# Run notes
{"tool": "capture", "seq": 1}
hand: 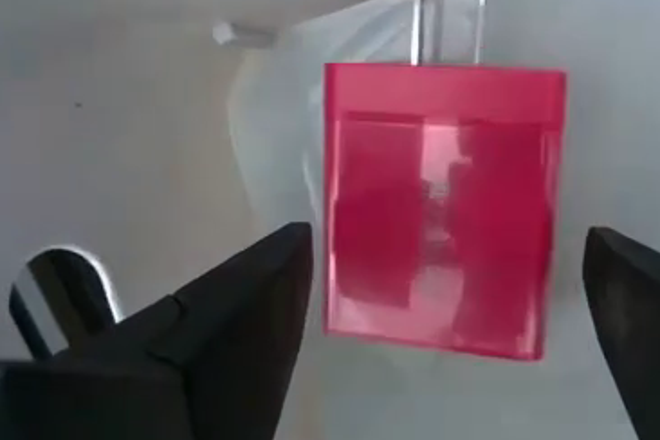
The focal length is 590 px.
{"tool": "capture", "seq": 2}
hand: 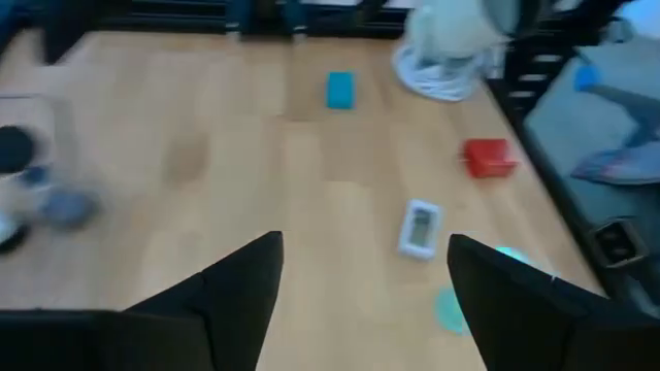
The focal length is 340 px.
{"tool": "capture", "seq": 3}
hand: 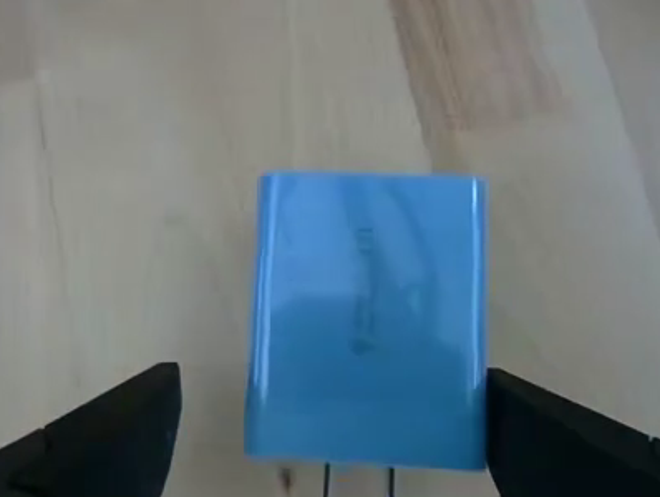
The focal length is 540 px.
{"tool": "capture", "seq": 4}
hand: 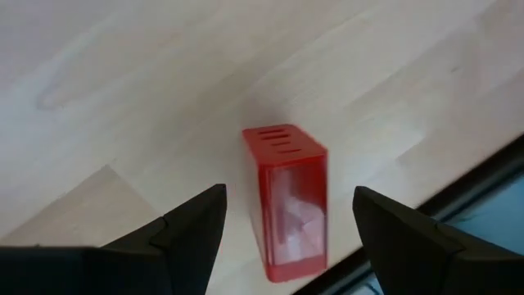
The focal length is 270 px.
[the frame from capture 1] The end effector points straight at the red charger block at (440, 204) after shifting 0.001 m to the left and 0.009 m up.
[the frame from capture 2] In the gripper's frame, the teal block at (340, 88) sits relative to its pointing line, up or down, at 0.028 m up.
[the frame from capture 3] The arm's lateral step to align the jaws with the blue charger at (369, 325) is 0.007 m to the right.
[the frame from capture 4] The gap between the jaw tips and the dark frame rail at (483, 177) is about 0.153 m.
